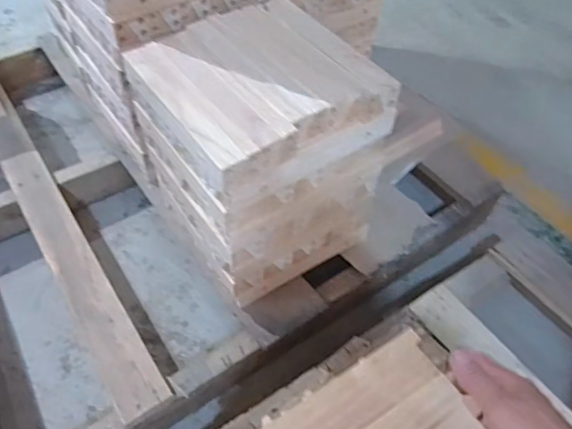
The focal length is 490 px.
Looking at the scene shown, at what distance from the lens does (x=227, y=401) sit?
774mm

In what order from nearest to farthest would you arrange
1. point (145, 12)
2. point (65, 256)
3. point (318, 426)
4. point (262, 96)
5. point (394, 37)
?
point (318, 426), point (262, 96), point (145, 12), point (65, 256), point (394, 37)

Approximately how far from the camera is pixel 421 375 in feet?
1.68

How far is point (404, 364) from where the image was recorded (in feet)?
1.70

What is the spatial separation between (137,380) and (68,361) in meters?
0.20

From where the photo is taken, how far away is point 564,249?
1016 mm

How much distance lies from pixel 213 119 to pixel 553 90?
113.2cm

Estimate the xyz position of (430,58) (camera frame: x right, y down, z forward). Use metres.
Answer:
(0.422, -0.460, 1.485)

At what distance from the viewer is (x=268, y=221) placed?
0.63 metres

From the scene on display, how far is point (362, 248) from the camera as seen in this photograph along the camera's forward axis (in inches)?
32.92

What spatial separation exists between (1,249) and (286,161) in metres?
0.65

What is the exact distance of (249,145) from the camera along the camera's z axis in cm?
53.4

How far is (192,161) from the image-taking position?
591 millimetres

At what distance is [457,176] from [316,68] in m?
0.47

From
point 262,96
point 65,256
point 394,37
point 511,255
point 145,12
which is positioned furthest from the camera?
point 394,37

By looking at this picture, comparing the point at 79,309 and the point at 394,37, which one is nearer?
the point at 79,309

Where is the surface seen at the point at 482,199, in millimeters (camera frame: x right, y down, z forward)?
(364, -27, 949)

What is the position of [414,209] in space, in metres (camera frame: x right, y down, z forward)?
(0.232, -0.009, 0.916)

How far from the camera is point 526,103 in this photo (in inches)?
53.95

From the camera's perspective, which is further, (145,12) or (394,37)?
(394,37)

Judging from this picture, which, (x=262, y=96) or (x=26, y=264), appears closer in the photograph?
(x=262, y=96)

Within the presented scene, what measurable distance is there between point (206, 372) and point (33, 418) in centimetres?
29.5

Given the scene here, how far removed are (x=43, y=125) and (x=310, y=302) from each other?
0.82 meters
